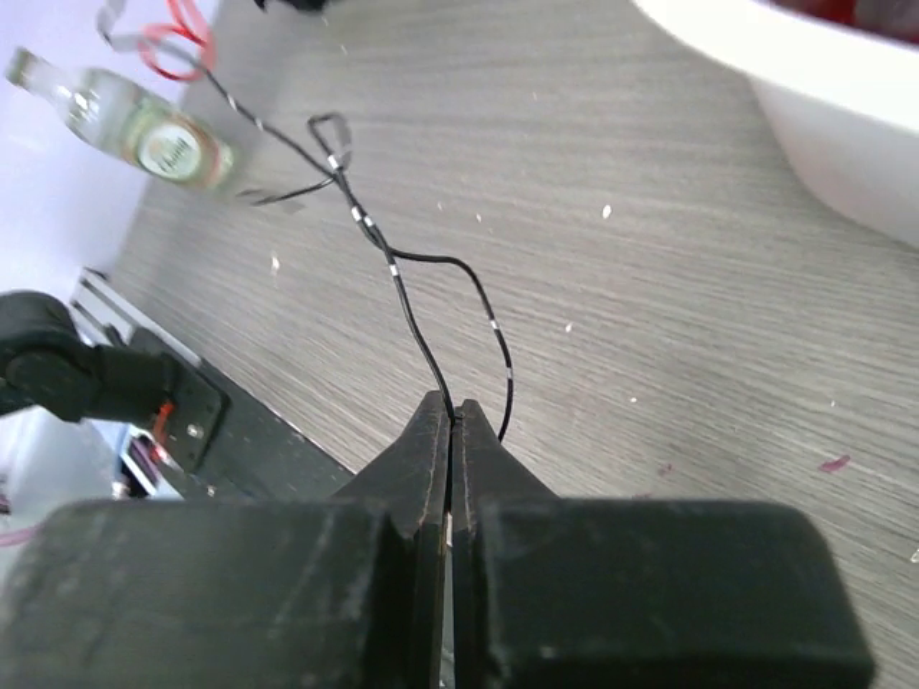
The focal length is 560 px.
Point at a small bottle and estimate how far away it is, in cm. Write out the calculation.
Pixel: (112, 114)
Opposite edges: (103, 150), (136, 84)
Apparent size = sqrt((136 - 103)**2 + (150 - 84)**2) = 74 px
Actual size ~ 6.1 cm
Distance = focal length * actual size / apparent size = 560 * 6.1 / 74 = 46.2 cm
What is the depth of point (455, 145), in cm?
35.8
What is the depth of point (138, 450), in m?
0.513
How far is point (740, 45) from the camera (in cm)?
11.0
